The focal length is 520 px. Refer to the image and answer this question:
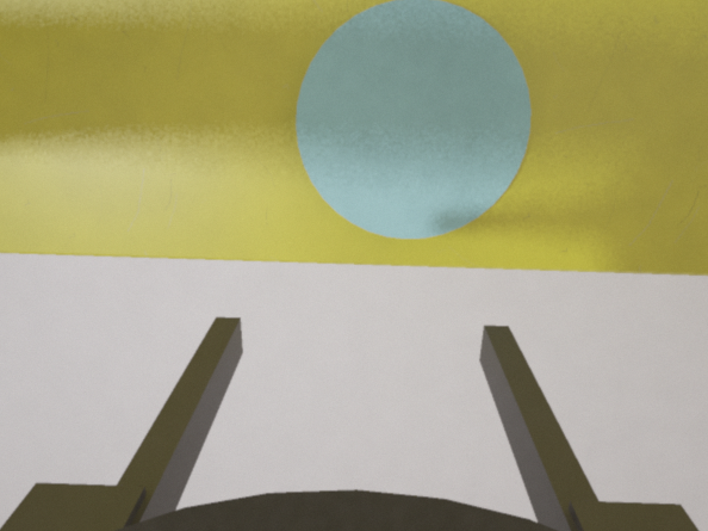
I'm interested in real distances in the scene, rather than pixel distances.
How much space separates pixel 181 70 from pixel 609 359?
1183 mm

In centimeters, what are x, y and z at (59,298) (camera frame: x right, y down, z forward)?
(-68.0, 7.7, 120.3)

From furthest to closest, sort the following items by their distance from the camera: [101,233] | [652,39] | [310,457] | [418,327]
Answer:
[310,457] → [418,327] → [101,233] → [652,39]

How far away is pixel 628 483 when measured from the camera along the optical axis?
1.280m

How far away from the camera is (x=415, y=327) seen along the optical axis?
116.2 centimetres

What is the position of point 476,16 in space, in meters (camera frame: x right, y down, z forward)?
(0.044, -0.091, 0.187)

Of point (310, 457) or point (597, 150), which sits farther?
point (310, 457)

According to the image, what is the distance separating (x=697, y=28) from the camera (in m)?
0.187

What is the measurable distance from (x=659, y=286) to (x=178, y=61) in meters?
1.140

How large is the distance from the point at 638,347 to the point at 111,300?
1191mm

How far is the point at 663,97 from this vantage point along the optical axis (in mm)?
196

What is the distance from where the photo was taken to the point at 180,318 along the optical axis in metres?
1.198

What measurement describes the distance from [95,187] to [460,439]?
1.198 metres

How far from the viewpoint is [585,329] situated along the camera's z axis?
1.133 metres

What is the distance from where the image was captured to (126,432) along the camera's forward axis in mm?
1336

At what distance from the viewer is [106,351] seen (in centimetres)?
124.8

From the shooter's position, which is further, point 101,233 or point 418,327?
point 418,327

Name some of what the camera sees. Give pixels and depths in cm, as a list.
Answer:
- coaster [413, 118]: 20.2 cm
